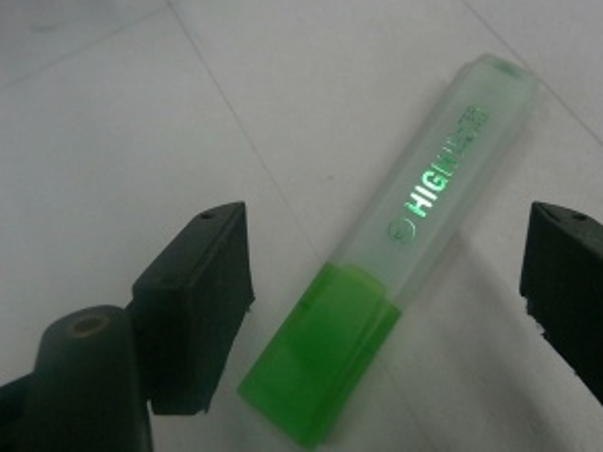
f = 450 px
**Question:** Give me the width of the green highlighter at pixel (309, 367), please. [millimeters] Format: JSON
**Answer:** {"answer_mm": 23}

